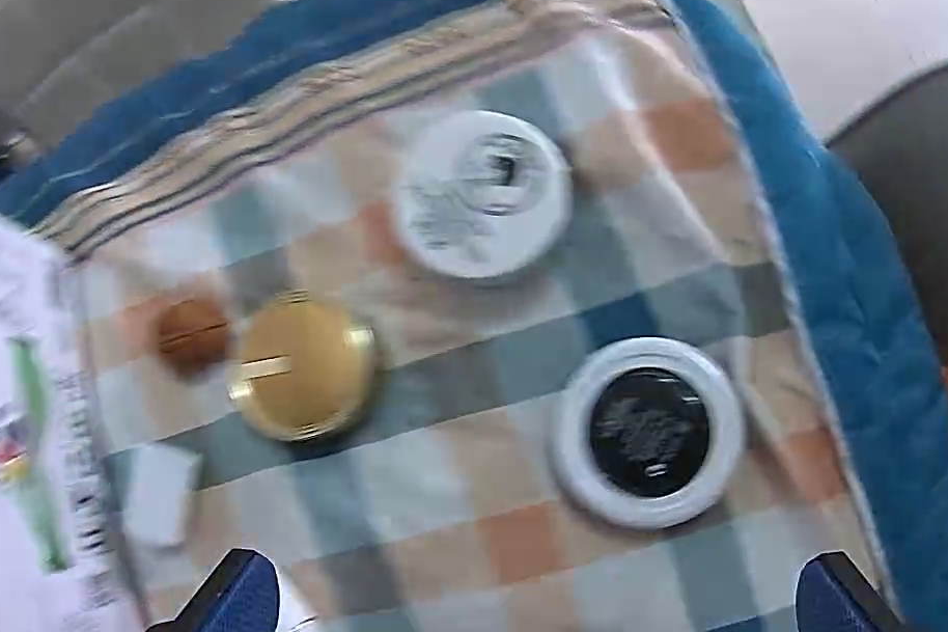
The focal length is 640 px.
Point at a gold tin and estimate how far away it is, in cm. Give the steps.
Pixel: (307, 364)
Endpoints: (279, 439), (328, 301)
Size in pixels = √((328 - 279)² + (439 - 301)²) = 146 px
Actual size ≈ 6.1 cm
Depth = focal length · actual size / size in pixels = 640 · 6.1 / 146 = 26.7 cm
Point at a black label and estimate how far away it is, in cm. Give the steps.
Pixel: (646, 430)
Endpoints: (649, 368), (649, 497)
Size in pixels = 497 - 368 = 129 px
Actual size ≈ 4.9 cm
Depth = focal length · actual size / size in pixels = 640 · 4.9 / 129 = 24.3 cm
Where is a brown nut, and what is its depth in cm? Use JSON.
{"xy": [191, 331], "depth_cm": 26.2}
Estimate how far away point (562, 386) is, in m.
0.27
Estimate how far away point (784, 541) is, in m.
0.24
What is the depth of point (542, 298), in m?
0.27
